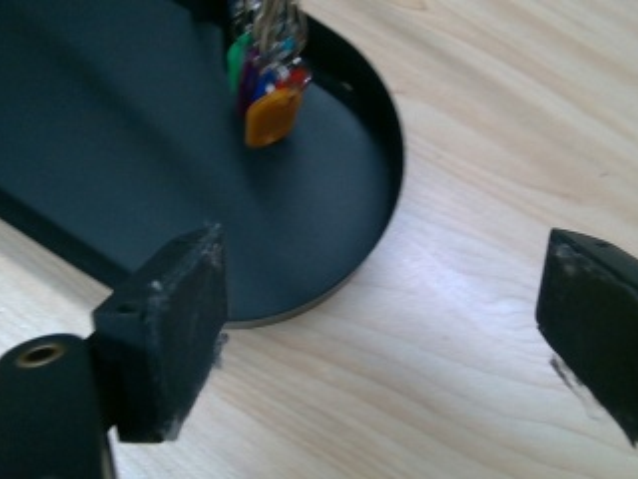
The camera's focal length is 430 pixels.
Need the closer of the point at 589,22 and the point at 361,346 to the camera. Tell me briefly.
Should be the point at 361,346.
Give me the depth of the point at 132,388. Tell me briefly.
Estimated at 2.7 inches.
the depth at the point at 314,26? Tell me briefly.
8.6 inches from the camera.
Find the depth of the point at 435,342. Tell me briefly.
The camera is 7.8 inches from the point at 435,342.
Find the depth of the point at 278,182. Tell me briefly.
Somewhere near 8.6 inches.
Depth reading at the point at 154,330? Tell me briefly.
Roughly 2.7 inches from the viewpoint.
